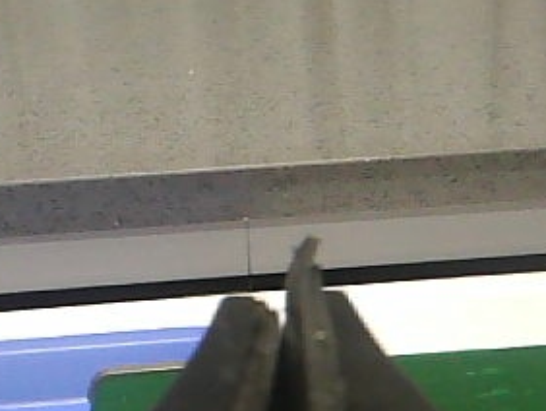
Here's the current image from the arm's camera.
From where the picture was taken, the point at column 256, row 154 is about 0.612 metres away.
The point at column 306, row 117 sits 0.663 metres from the camera.
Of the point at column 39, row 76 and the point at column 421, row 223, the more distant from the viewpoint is the point at column 39, row 76.
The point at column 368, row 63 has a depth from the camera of 0.760 metres.
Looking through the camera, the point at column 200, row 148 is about 0.626 metres away.
